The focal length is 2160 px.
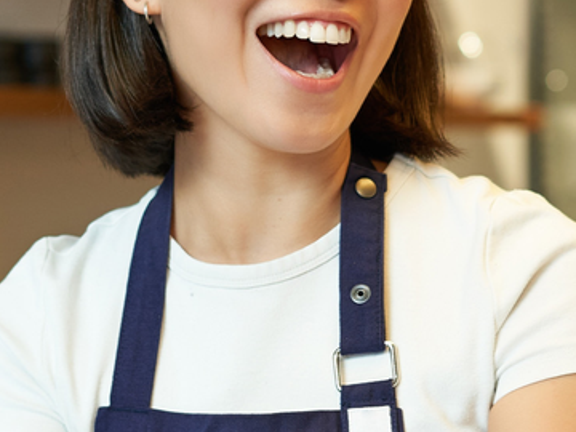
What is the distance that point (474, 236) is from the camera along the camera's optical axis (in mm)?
1349

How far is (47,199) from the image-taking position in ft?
10.7

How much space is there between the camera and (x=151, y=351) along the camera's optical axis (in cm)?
137

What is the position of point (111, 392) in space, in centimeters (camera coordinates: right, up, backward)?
(-11, -11, -137)

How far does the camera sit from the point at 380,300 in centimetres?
134

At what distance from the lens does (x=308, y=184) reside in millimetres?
1379

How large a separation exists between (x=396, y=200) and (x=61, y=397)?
0.25 metres

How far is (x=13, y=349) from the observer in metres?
1.40

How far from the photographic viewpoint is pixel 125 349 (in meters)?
1.37

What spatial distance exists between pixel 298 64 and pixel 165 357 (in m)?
0.21

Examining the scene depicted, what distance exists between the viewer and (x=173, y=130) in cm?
143

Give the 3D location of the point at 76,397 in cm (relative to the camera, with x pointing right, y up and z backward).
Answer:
(-14, -12, -138)

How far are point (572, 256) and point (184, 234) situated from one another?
0.85ft

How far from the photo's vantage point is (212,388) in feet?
4.45

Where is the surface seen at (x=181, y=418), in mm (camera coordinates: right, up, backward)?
(-67, -127, -1356)

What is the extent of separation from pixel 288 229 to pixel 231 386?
108 mm
